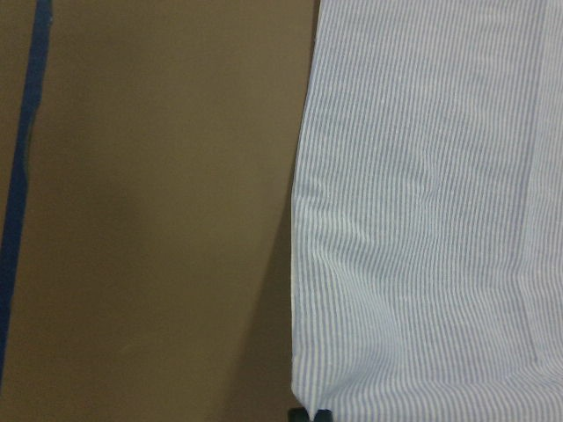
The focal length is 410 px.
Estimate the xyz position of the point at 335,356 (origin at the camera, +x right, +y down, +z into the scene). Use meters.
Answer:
(0.022, 0.058, 0.167)

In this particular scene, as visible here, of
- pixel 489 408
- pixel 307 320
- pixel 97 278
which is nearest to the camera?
pixel 307 320

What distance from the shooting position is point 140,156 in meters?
0.220

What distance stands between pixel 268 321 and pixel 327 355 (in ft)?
0.191

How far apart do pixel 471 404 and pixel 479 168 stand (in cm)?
12.2

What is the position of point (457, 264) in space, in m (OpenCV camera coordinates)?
(0.096, 0.028, 0.222)

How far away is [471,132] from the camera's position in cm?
22.7

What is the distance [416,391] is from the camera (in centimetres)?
19.5

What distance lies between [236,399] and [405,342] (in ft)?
0.304

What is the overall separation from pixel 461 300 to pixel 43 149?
237 mm

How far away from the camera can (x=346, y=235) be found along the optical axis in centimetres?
21.5

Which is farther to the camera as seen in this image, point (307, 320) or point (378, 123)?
point (378, 123)

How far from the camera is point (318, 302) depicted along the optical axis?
18.1 centimetres

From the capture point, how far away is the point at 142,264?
21.7cm

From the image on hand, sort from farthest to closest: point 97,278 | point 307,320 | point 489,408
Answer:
point 97,278, point 489,408, point 307,320

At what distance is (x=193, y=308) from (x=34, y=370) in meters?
0.087

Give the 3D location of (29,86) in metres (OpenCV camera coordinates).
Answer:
(-0.136, -0.068, 0.219)

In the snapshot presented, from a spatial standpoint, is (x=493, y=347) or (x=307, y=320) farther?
(x=493, y=347)

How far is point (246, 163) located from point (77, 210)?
9.3 centimetres

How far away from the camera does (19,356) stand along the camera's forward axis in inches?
8.31

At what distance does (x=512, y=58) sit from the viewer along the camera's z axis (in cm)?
23.0

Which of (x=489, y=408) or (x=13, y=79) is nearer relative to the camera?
(x=489, y=408)

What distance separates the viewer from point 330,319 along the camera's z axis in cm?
17.7
